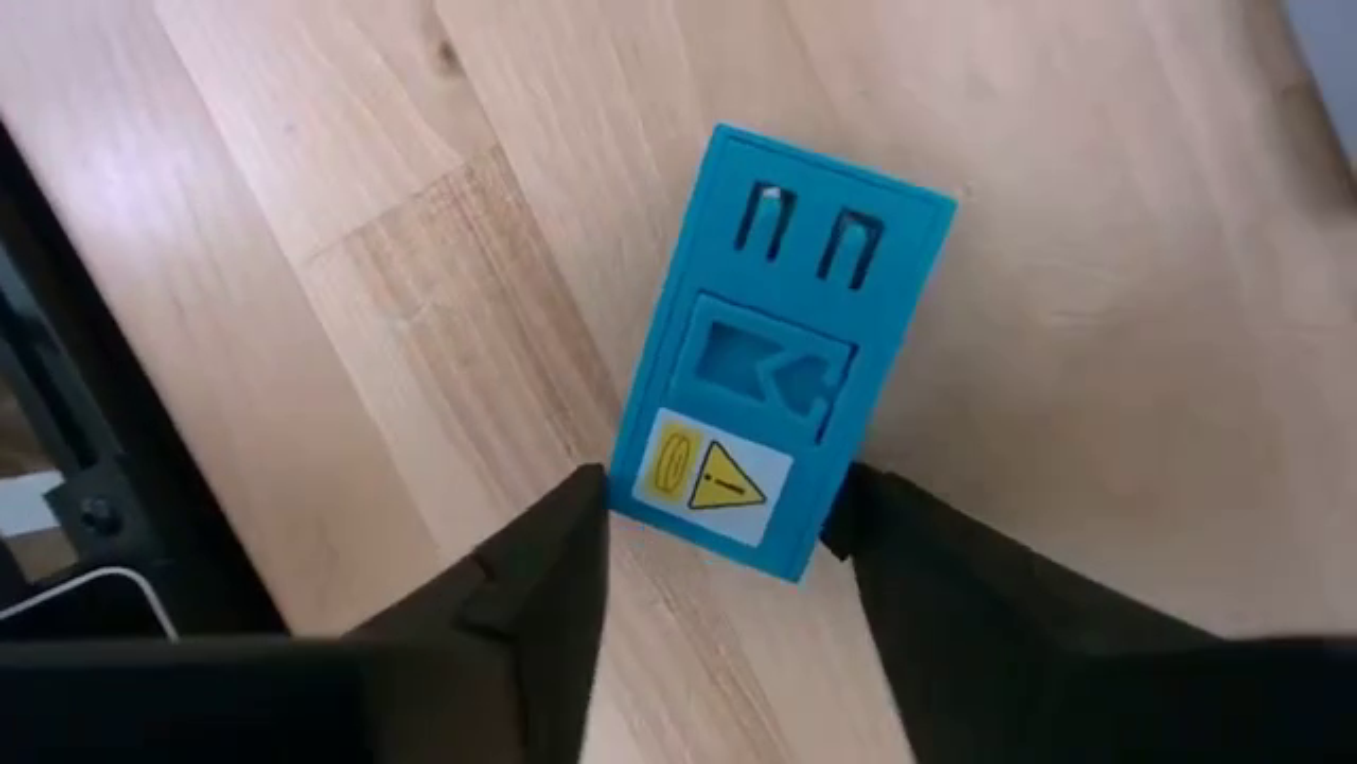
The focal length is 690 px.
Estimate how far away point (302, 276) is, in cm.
11.9
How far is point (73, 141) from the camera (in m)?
0.12
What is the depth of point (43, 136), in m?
0.12
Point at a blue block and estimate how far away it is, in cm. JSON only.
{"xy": [783, 344], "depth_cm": 9.0}
